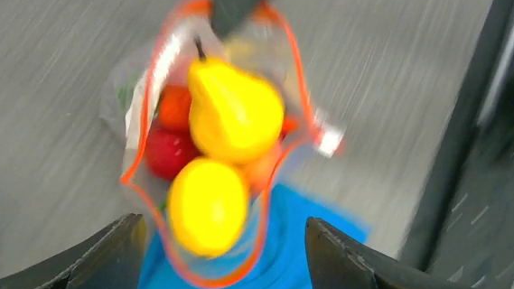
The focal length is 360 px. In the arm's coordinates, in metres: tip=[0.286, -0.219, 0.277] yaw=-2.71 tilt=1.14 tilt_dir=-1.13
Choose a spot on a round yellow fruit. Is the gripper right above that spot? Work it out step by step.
Round yellow fruit: pixel (208, 200)
Going straight down, the gripper lands at: (226, 247)
Error right in the picture ≈ -0.014 m
Error up in the picture ≈ 0.036 m
Picture right, in the arm's axes = (cos(yaw), sin(yaw)) = (cos(-2.71), sin(-2.71)) = (-0.908, -0.418)
Picture up, in the arm's axes = (-sin(yaw), cos(yaw)) = (0.418, -0.908)
Move = error right × picture right + error up × picture up = -0.014 × (-0.908, -0.418) + 0.036 × (0.418, -0.908) = (0.028, -0.027) m
Goal = tip + move = (0.286, -0.219) + (0.028, -0.027) = (0.314, -0.246) m
Length of the move = √(0.028² + (-0.027)²) = 0.039 m
Lined up (within 0.02 m)? 0.039 ≥ 0.02, so no
